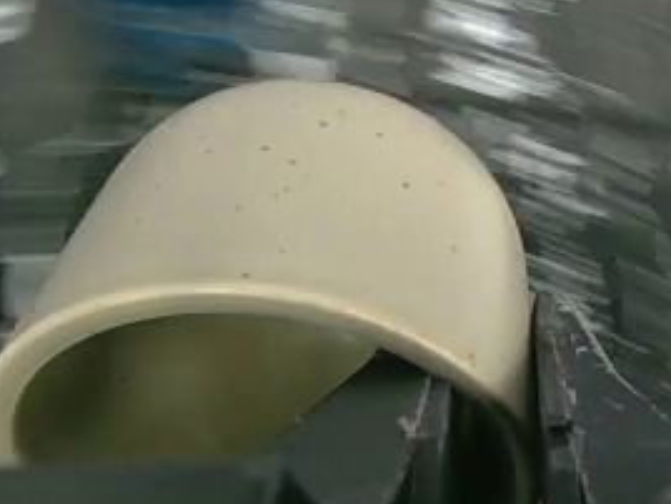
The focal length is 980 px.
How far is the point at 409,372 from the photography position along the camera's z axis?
10.6cm

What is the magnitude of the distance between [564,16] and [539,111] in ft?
0.202

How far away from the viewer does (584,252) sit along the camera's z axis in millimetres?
494

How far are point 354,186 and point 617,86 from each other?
0.443 metres

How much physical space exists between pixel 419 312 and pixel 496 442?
0.062ft

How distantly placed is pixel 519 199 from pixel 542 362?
39.5cm

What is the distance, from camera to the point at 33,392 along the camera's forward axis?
0.122 m

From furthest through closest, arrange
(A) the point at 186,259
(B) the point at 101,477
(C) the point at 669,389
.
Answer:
(C) the point at 669,389 → (A) the point at 186,259 → (B) the point at 101,477

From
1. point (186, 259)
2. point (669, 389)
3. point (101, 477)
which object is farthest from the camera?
point (669, 389)

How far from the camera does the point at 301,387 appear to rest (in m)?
0.156

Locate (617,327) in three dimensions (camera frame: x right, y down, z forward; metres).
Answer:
(0.143, 0.039, 0.486)

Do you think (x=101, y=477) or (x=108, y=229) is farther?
(x=108, y=229)

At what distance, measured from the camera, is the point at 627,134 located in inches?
20.21

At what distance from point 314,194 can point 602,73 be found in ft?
1.465

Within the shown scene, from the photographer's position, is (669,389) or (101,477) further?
(669,389)

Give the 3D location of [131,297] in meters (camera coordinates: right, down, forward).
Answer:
(-0.020, 0.004, 0.102)

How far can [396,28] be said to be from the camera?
1.679 ft

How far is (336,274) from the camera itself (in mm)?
101

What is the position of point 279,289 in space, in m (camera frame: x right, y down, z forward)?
(-0.005, 0.004, 0.099)

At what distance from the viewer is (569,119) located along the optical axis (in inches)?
20.14

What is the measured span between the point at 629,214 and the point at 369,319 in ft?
1.414

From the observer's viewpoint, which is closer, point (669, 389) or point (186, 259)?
point (186, 259)

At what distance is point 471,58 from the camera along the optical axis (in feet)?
1.683
